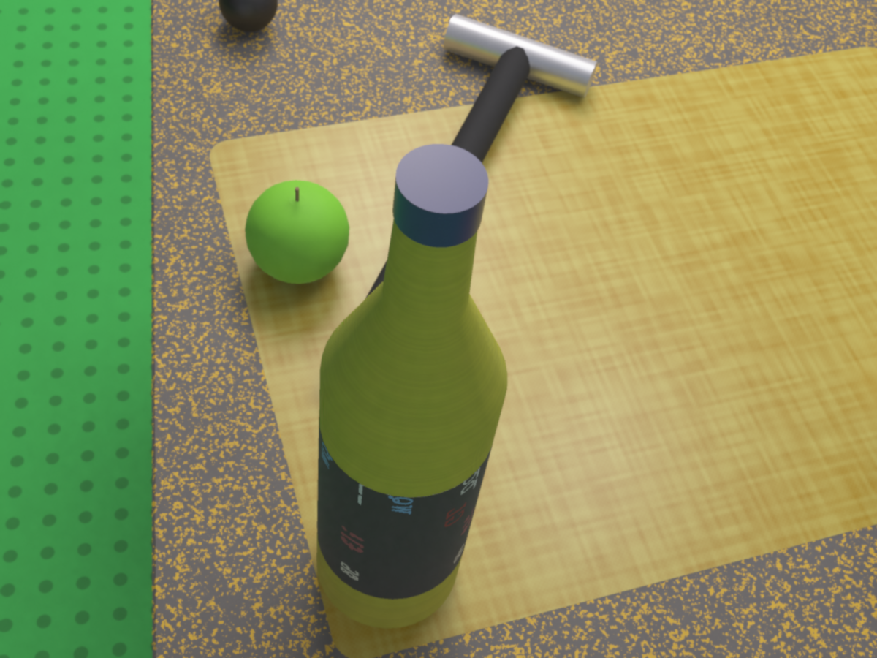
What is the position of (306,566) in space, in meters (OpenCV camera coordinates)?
(-0.070, 0.126, 0.604)

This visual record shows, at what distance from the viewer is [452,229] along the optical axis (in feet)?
1.194

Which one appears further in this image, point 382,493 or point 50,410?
point 50,410

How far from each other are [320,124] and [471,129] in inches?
4.24

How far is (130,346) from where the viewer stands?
139.2cm

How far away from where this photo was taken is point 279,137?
30.73 inches

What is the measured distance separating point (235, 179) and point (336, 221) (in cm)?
11.2

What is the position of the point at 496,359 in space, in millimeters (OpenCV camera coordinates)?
(23, 12, 448)

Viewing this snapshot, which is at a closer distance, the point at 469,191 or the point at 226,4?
the point at 469,191

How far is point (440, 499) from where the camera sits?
47.4 centimetres

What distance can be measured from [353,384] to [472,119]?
15.05 inches

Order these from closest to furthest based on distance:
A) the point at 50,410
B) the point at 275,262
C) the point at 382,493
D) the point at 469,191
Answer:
the point at 469,191 < the point at 382,493 < the point at 275,262 < the point at 50,410

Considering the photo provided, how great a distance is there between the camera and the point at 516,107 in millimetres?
820

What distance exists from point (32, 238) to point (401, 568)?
3.605 ft

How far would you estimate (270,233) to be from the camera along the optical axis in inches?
26.30

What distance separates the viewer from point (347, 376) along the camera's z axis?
1.426ft

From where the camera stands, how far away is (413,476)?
1.481 ft
